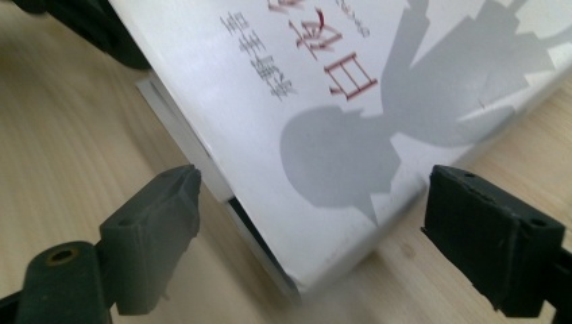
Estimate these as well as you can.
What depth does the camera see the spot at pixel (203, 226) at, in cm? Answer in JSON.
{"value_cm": 13.0}

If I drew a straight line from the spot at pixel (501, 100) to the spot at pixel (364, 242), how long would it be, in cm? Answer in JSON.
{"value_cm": 8.3}

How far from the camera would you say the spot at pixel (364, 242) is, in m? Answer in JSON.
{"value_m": 0.098}

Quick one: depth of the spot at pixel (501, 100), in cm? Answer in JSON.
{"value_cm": 11.8}

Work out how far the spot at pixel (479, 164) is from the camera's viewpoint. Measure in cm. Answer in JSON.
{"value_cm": 15.1}

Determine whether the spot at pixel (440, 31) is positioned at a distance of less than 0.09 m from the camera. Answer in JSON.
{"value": false}

